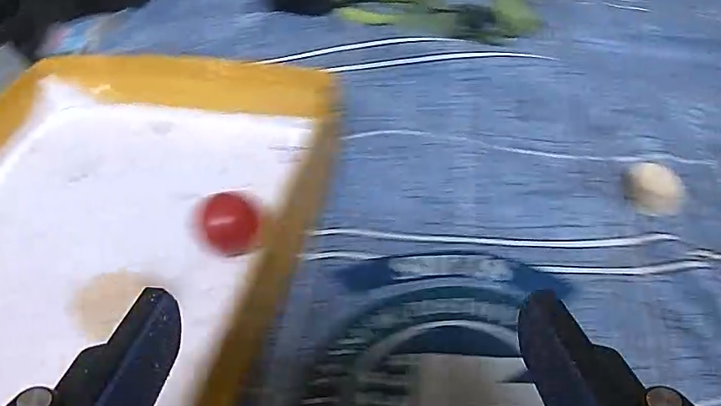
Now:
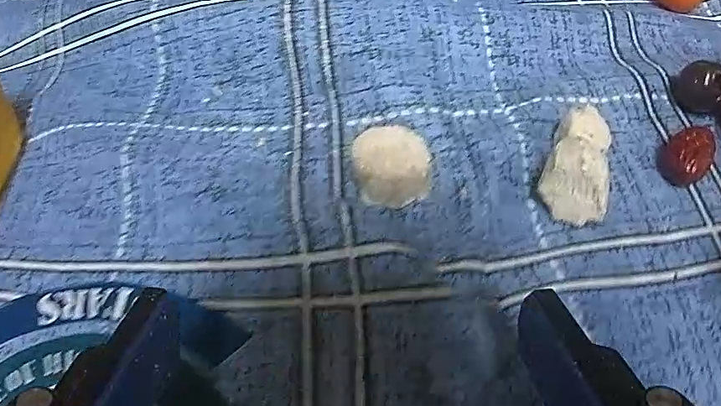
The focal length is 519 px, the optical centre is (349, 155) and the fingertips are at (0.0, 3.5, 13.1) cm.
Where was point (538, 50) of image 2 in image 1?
out of view
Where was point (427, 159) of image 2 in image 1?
[675, 188]
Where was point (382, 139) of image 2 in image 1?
[647, 172]
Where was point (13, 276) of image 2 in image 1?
[362, 241]
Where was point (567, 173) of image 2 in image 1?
out of view
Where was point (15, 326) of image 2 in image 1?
[374, 280]
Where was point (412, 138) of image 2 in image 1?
[666, 174]
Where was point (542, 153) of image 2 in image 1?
out of view
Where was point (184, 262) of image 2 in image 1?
[519, 240]
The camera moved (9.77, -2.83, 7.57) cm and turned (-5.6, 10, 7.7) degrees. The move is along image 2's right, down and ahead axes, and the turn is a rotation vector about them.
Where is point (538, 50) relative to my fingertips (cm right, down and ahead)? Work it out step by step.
In image 1: out of view, so can't triangulate
Estimated depth ≈ 22.1 cm
Right of the camera ≈ 8.6 cm
Down from the camera ≈ -4.8 cm
Offset = (right, down, depth) − fingertips = (8.6, -4.8, 22.1) − (0.0, 3.5, 13.1) = (8.6, -8.3, 9.0) cm
Between the fingers? no
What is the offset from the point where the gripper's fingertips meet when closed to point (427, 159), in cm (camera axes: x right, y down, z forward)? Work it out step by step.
In image 1: (675, 188)
Lens distortion: too large to triangulate
Estimated depth ≈ 17.5 cm
Right of the camera = (x − centre x) × depth ÷ focal length = (427 − 349) × 17.5 ÷ 519 = 2.6 cm
Down from the camera = (y − centre y) × depth ÷ focal length = (159 − 155) × 17.5 ÷ 519 = 0.1 cm
Offset = (right, down, depth) − fingertips = (2.6, 0.1, 17.5) − (0.0, 3.5, 13.1) = (2.6, -3.4, 4.4) cm
Between the fingers? no
